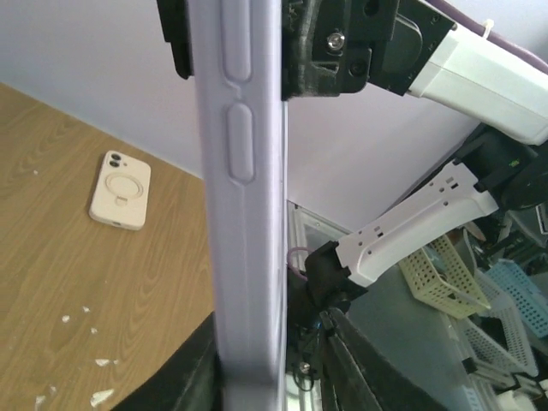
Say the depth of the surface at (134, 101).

61.9 cm

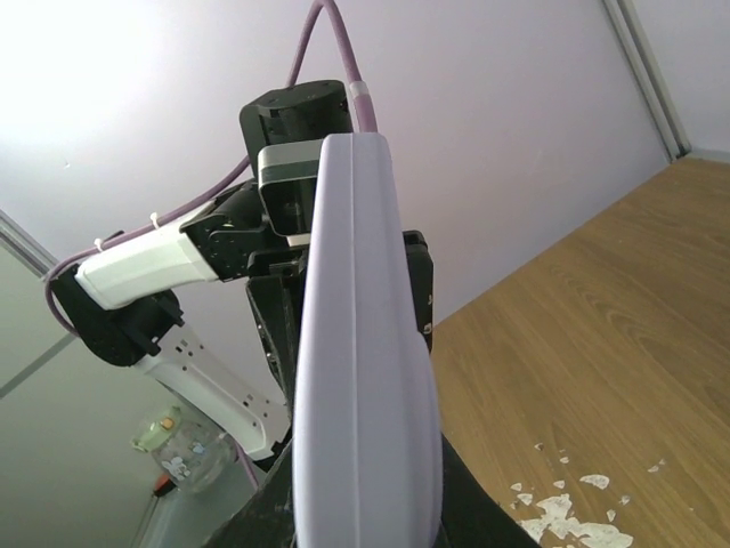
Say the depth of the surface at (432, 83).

73.1 cm

